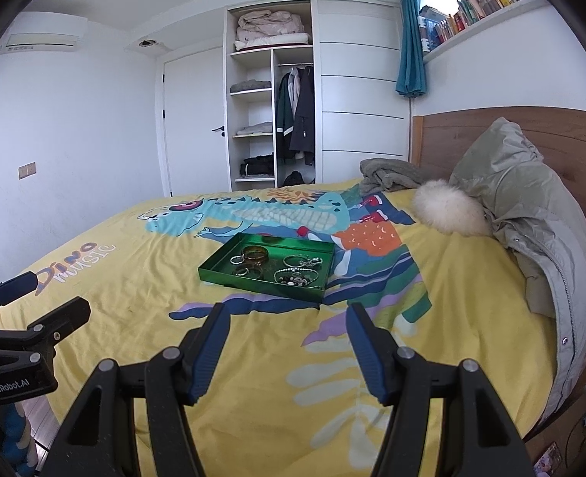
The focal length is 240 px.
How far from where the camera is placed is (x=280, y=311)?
45.4 centimetres

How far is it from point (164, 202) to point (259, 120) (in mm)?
1356

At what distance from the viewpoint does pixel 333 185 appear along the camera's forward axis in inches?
57.26

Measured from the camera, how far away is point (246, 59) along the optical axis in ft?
5.306

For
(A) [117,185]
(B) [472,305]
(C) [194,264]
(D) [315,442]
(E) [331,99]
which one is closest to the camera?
(D) [315,442]

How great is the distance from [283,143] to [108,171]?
1.705 metres

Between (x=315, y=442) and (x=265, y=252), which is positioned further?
(x=265, y=252)

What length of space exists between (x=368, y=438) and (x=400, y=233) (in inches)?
20.11

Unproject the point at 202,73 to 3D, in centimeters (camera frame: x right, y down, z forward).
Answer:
(-98.4, -181.6, 199.0)

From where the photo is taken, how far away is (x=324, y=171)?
5.794 ft

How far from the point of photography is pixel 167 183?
2.558 metres

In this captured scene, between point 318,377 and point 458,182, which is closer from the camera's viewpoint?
point 318,377

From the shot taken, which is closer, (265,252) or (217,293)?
(217,293)

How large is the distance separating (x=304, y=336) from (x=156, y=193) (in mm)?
2774

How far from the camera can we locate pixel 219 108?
2.145 m

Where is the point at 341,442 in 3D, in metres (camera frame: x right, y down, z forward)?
(0.061, 0.250, 0.204)

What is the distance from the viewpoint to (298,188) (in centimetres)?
142.5

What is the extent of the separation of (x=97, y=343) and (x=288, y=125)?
185.1 cm

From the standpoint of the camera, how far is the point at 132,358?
315mm

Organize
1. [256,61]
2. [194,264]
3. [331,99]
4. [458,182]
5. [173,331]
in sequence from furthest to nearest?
[256,61], [331,99], [194,264], [458,182], [173,331]

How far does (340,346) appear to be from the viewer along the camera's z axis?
13.92 inches

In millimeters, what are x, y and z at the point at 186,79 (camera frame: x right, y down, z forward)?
(-1197, -1808, 2025)

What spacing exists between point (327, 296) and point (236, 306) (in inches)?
7.52
